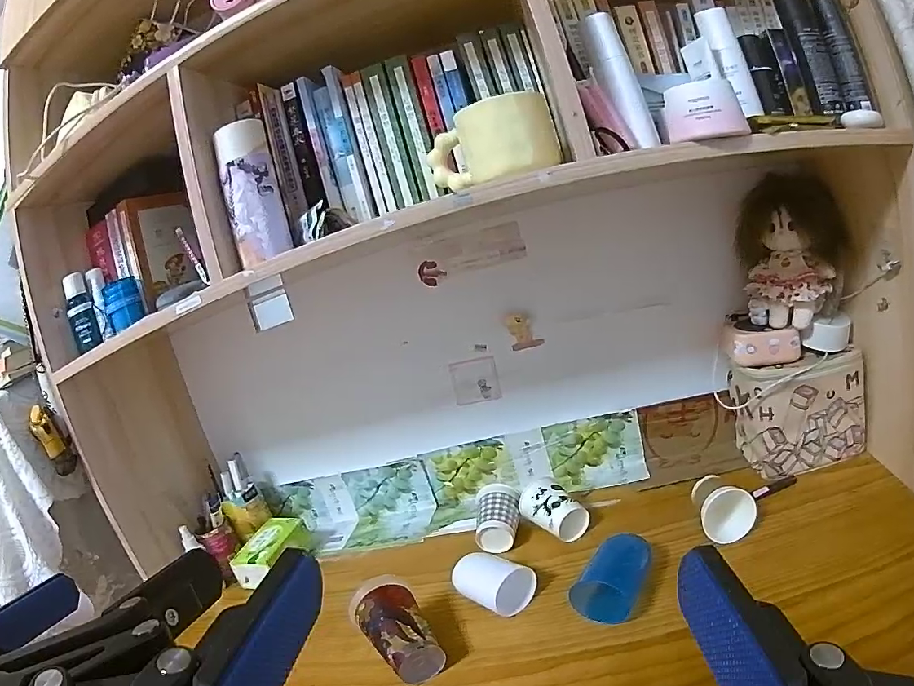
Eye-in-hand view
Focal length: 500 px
Query: Would pushing the doll at (790, 237) to the right, as seen from the camera, move it toward the white cup at (487, 580)?
Result: No
Query: For the slowest grab of the blue cup at (605, 595), should the gripper parked at the left or right edge of the picture be used?
Result: Left
Query: If this photo were mirrored by mistake, on which side of the white cup at (487, 580) would the doll at (790, 237) appear, right or left?
Result: Left
Query: If you guide a person sharing the camera's view toward the blue cup at (605, 595) by clock directions, with 12 straight ahead, is it closer to 3 o'clock or 9 o'clock?
Result: 3 o'clock
Query: If only a small saucer is free to put one down on, which would fit on it less easily, the blue cup at (605, 595) or the doll at (790, 237)?
Result: The doll
